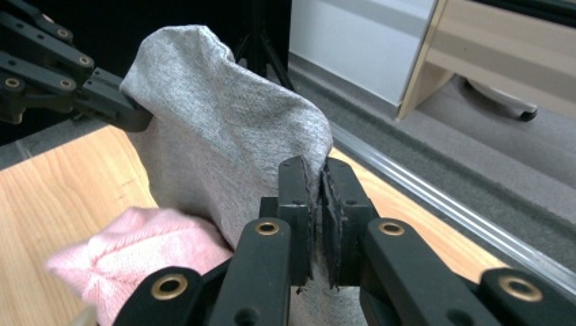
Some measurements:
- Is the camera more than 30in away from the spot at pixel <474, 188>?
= Yes.
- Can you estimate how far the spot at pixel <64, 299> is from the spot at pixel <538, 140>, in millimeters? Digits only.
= 1756
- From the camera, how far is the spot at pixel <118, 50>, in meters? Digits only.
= 1.232
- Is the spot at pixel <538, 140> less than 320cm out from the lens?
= Yes.
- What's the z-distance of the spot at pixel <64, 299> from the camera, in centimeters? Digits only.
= 32.0
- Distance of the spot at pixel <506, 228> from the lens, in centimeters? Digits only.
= 104.3
